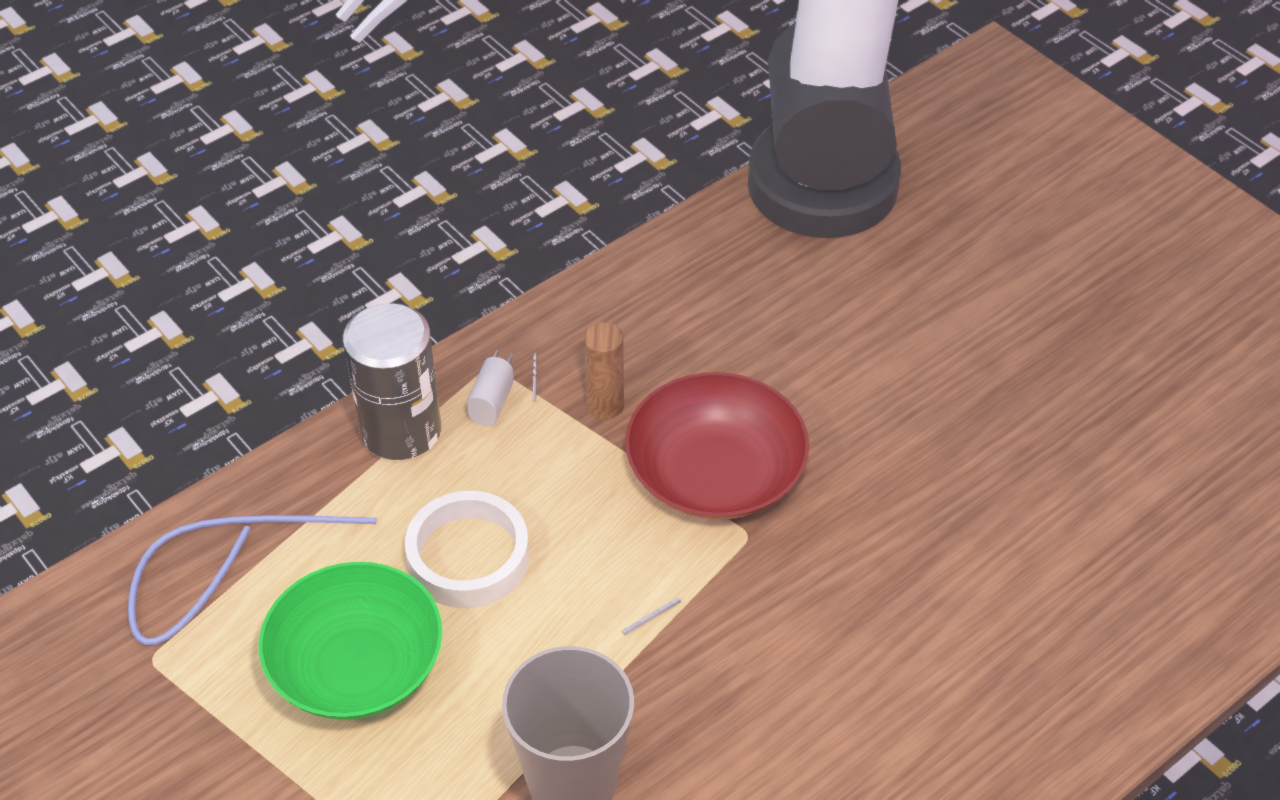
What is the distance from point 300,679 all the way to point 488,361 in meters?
0.313

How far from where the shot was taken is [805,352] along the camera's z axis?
1607 mm

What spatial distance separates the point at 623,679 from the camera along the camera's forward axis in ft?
4.178

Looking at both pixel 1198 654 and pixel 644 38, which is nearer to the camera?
pixel 1198 654

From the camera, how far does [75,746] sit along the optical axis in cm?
136.5

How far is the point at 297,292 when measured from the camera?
2.731 m

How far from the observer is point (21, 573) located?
7.929ft

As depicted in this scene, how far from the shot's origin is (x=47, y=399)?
8.538 feet

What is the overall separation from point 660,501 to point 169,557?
15.10 inches

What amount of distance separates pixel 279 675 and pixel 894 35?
79.30 inches

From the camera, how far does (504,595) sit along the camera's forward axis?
144.4cm

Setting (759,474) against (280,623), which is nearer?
(280,623)

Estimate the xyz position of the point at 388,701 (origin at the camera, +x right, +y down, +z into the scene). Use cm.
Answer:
(-18.1, 21.7, 137.1)

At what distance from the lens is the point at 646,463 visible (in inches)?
59.41

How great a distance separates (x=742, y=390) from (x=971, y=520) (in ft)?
0.690

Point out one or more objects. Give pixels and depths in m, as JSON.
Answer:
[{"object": "can", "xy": [393, 381], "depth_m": 1.451}]

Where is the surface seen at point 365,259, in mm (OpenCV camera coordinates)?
(-400, -205, 2774)

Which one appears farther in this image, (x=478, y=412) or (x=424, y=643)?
(x=478, y=412)
